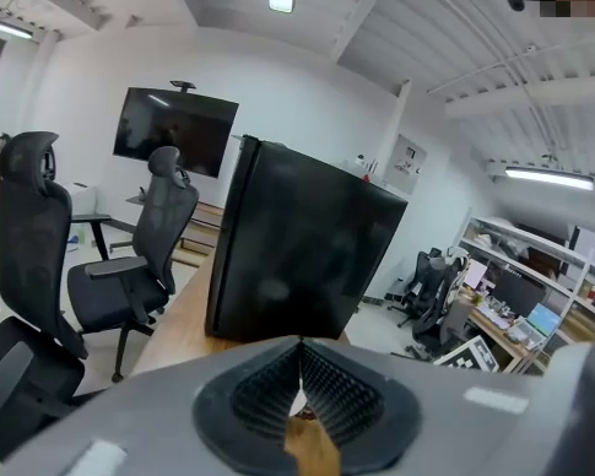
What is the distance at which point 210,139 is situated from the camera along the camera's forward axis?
4.825ft

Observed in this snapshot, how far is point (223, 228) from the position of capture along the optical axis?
13.88 inches

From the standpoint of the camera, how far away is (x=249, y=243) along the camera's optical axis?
0.364 m

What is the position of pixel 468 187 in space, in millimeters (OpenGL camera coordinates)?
(2664, 834, -2261)

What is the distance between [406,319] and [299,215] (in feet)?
8.305

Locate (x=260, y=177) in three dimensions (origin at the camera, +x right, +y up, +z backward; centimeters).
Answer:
(-6.7, 11.1, -32.7)

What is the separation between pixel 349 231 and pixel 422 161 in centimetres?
232.0

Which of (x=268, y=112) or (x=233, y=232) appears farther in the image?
(x=268, y=112)

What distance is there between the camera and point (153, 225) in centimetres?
85.4

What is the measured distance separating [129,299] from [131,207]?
1.997m

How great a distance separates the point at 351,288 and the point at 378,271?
2148 mm

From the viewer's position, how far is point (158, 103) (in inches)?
50.55

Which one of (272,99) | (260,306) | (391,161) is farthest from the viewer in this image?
(391,161)

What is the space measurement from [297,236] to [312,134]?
1888 mm

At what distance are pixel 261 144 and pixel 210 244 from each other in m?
1.972

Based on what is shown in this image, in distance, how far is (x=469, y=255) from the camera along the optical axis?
113.4 centimetres

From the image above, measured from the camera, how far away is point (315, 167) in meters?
0.335

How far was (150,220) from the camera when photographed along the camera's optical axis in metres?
0.873

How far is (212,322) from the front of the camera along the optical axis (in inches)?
16.32

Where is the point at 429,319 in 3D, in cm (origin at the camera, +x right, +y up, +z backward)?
(108.6, -65.9, -124.5)

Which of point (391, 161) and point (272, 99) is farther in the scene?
point (391, 161)

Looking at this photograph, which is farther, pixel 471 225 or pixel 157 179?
pixel 471 225

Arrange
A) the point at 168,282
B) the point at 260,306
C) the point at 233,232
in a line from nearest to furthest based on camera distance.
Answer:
the point at 233,232
the point at 260,306
the point at 168,282
